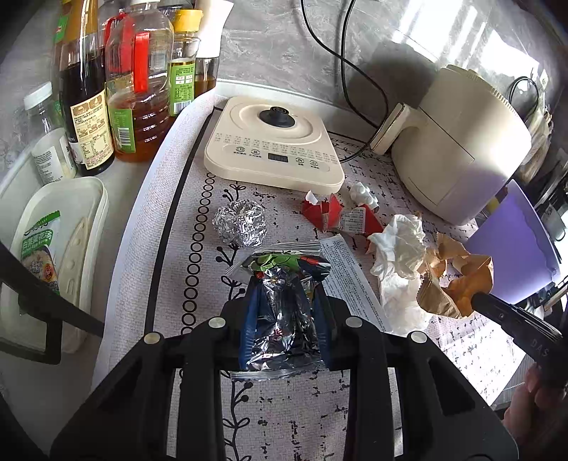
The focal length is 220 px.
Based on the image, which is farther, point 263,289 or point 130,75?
point 130,75

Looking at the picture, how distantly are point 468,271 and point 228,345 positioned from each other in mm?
207

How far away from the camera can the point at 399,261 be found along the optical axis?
193mm

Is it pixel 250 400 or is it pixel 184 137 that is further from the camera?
pixel 184 137

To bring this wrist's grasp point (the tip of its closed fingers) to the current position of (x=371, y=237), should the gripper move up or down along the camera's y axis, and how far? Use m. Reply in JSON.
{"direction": "up", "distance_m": 0.026}

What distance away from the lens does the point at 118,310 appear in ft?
0.379

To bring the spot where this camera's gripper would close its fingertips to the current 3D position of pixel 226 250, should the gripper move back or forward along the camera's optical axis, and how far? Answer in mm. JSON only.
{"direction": "forward", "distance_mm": 60}

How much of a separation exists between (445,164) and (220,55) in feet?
1.378

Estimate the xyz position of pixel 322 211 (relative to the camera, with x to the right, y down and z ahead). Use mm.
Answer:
(41, -17, 227)

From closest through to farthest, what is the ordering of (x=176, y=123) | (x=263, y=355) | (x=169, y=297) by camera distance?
(x=263, y=355) → (x=169, y=297) → (x=176, y=123)

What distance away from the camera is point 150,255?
0.533ft

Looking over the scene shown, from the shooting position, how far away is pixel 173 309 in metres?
0.146

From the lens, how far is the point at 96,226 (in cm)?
14.2

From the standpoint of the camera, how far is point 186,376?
0.049 m

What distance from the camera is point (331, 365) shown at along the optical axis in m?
0.066

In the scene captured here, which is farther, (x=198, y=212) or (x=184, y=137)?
(x=184, y=137)

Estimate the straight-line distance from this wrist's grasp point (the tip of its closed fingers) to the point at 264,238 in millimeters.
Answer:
84

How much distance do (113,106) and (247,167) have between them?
178 mm

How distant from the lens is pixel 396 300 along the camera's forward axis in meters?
0.196

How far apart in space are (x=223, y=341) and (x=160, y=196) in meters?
0.176

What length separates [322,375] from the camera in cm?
14.3

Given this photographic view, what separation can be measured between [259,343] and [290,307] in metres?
0.025

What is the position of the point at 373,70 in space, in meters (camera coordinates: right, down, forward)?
(0.176, -0.305, 0.317)

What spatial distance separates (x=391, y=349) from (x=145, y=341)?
0.091 meters

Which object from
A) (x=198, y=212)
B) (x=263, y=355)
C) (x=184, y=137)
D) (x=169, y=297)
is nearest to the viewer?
(x=263, y=355)

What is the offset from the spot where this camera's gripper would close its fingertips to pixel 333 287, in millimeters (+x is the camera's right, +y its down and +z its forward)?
(41, 14, 39)

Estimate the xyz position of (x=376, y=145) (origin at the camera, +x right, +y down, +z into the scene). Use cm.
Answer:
(16.5, -14.5, 34.2)
